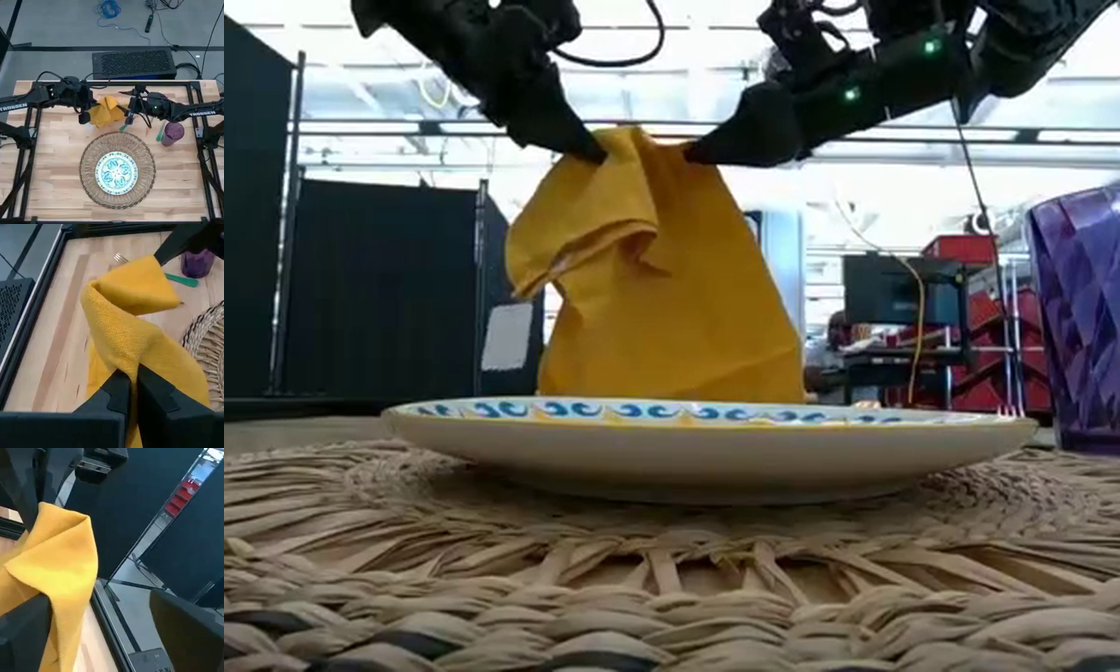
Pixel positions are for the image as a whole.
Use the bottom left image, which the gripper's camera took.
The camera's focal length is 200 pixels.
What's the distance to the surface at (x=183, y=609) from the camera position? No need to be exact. 8 centimetres
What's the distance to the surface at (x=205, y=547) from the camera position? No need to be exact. 255 centimetres
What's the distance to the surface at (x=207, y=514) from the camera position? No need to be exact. 253 centimetres
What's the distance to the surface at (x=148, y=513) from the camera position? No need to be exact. 170 centimetres
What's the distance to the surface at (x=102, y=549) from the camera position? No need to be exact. 177 centimetres
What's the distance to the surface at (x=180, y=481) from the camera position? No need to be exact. 163 centimetres
